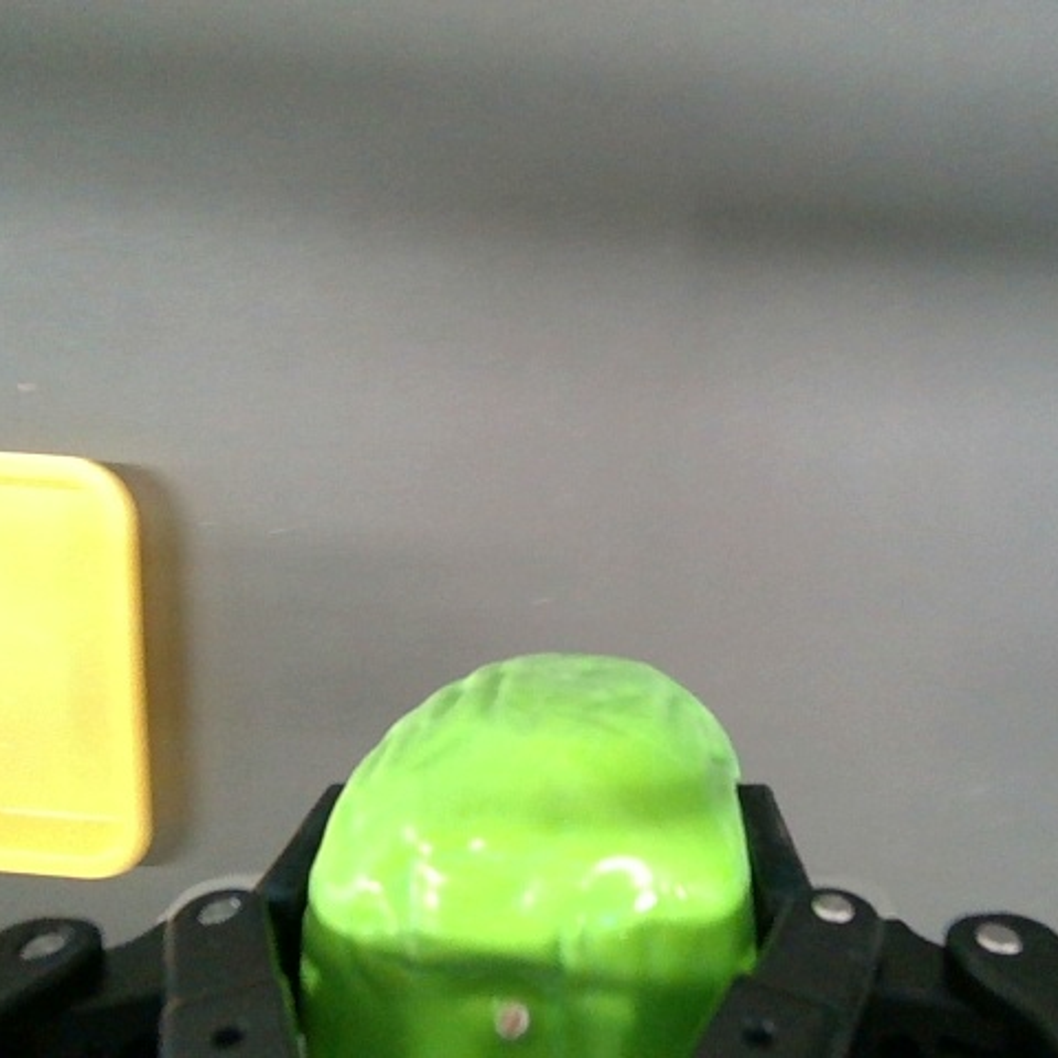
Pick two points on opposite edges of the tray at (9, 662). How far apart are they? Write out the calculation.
Actual size ≈ 26.1 cm
Opposite edges: (13, 455), (13, 869)
Size in the image = 869 − 455 = 414 px
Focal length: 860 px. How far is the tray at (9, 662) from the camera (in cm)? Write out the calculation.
Depth = focal length × actual size ÷ size in the image = 860 × 26.1 ÷ 414 = 54.2 cm
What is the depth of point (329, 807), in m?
0.14
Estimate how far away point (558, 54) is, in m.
0.45
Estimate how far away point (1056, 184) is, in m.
0.46
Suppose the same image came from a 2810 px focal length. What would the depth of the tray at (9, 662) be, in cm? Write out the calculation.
Depth = focal length × actual size ÷ size in the image = 2810 × 26.1 ÷ 414 = 177.2 cm
